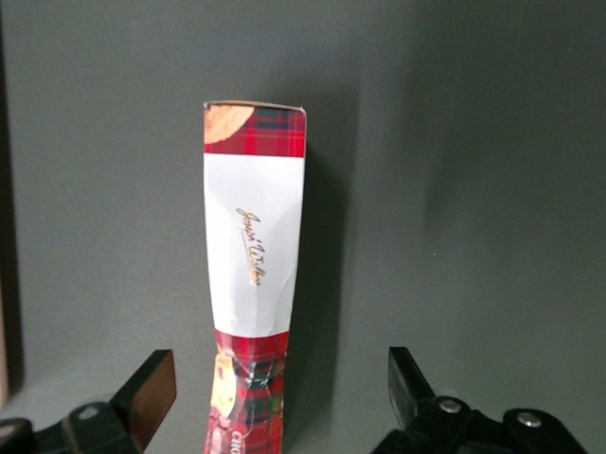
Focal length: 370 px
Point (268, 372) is 3.3 inches above the table.
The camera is 8.8 inches above the table.
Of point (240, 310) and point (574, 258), point (240, 310) is higher.
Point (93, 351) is 0.0 inches above the table.
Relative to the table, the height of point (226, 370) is 3.2 inches.
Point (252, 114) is 3.1 inches above the table.
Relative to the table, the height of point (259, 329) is 3.3 inches.
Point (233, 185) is 3.1 inches above the table.
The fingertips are 2.8 inches off the table.
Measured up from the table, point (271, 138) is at 3.1 inches.
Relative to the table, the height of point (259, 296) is 3.3 inches.
